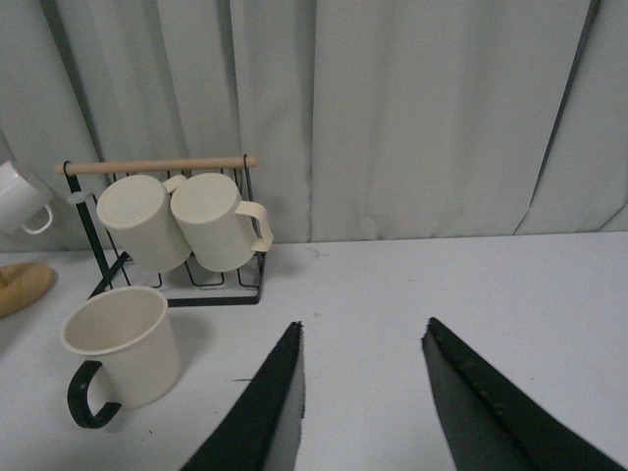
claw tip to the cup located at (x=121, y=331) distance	389 mm.
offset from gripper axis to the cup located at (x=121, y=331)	Left by 216 mm, down by 223 mm.
